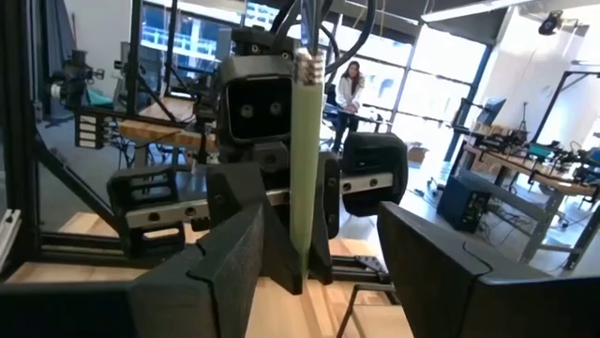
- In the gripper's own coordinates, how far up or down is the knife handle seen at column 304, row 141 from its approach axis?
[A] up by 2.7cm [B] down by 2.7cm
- A
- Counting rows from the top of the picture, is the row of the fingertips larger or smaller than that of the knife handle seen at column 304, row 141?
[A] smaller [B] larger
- B
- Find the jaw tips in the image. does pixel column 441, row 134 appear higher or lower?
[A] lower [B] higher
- B
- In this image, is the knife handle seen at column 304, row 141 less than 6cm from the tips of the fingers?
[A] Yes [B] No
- A
